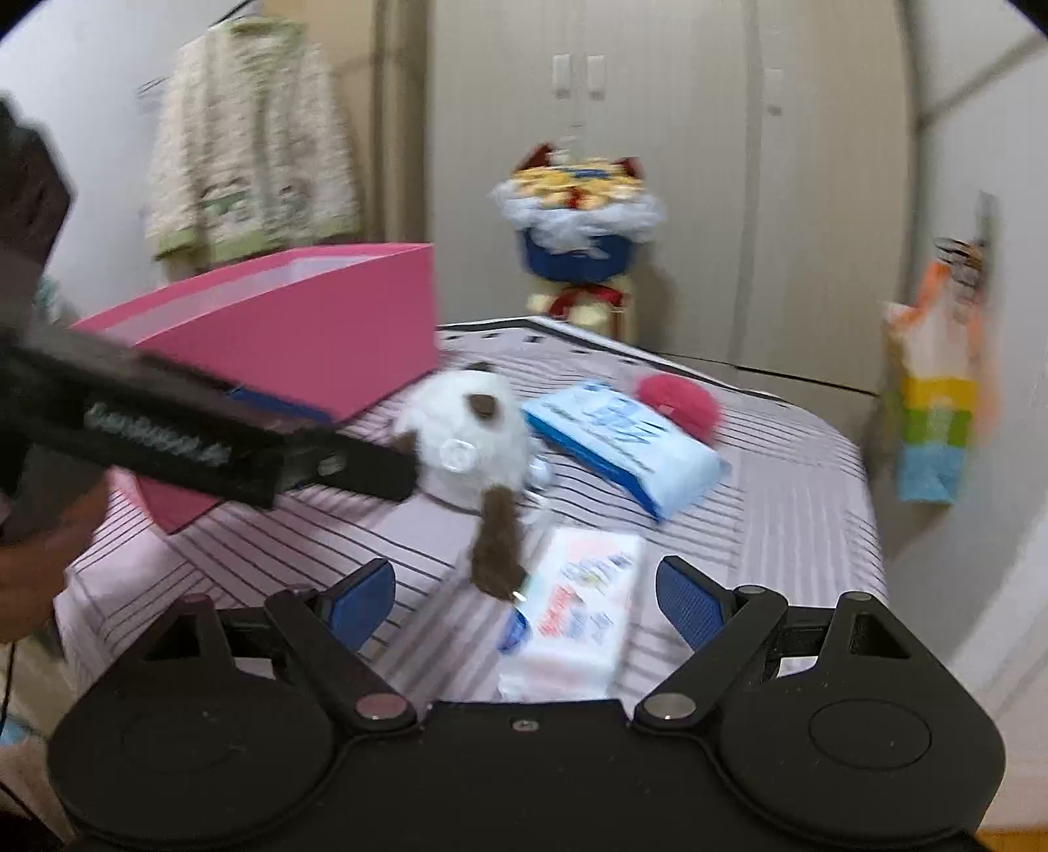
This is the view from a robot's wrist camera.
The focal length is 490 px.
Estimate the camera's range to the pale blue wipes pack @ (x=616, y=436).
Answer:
~0.287 m
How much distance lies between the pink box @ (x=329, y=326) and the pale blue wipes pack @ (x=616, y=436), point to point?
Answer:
~0.204 m
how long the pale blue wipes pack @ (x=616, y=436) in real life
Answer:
~0.113 m
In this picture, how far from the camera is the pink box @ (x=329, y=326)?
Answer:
~0.307 m
